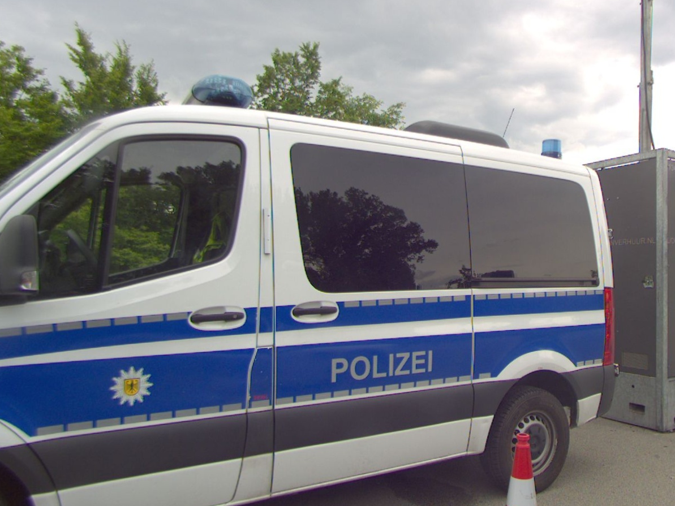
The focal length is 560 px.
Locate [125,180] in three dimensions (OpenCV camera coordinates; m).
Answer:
(-1.51, -0.51, 4.35)

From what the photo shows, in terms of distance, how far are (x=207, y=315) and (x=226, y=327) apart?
12 centimetres

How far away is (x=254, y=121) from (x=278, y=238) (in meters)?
0.59

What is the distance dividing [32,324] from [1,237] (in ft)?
5.81

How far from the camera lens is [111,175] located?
4252 mm

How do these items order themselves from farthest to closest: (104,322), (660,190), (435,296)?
(660,190), (435,296), (104,322)

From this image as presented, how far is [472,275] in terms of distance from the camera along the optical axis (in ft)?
11.1

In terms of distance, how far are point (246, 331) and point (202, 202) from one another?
187 cm

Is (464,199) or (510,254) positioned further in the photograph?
(510,254)

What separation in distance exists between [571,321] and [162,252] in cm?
311

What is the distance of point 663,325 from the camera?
16.6 feet

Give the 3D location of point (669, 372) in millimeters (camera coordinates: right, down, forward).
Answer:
(3311, 1147, 5132)

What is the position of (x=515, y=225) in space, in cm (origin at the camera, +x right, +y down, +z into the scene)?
(118, -18, 358)

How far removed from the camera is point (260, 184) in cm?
294

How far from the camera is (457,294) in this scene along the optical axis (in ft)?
11.2

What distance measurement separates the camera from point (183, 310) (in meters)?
2.73

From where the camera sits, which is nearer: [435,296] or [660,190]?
[435,296]

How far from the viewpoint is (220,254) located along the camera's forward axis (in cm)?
284

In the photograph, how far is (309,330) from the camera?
2.98m

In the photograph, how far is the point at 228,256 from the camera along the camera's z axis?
2.86 meters

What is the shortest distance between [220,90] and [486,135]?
167 cm

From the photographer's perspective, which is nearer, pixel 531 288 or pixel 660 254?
pixel 531 288

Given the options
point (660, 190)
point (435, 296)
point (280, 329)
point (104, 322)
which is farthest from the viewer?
point (660, 190)
